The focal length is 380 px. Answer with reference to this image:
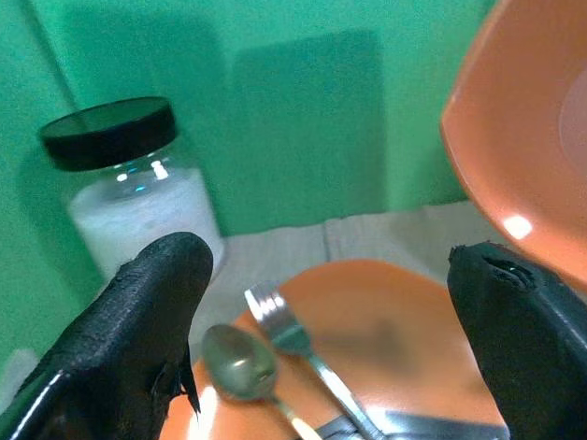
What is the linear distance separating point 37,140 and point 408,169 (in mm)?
321

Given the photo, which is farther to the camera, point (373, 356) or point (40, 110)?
point (40, 110)

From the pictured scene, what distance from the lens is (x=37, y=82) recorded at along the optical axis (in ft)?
0.99

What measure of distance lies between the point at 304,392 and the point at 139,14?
303 mm

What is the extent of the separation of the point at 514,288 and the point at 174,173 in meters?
0.27

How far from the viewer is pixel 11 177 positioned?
27.4 centimetres

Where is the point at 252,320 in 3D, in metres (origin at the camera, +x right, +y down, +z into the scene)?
(-0.026, 0.065, 0.246)

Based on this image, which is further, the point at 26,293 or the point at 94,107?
the point at 94,107

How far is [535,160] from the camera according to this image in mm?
206

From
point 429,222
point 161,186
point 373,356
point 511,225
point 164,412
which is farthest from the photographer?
point 429,222

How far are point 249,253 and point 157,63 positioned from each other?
0.19 m

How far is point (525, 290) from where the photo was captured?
2.71 inches

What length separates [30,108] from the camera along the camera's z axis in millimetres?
295

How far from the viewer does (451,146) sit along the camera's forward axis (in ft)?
0.65

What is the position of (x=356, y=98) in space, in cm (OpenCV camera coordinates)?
(5.6, -10.7, 33.4)

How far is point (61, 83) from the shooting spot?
1.057 ft

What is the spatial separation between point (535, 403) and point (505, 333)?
0.01m

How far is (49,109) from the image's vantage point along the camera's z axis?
0.31 meters

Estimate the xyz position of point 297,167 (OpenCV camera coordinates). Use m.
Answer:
(0.004, -0.050, 0.366)

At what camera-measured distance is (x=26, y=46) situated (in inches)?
11.66

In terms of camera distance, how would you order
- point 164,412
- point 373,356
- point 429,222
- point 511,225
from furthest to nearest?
point 429,222, point 373,356, point 511,225, point 164,412

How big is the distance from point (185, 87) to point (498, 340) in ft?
1.04

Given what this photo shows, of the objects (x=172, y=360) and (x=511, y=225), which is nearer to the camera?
(x=172, y=360)
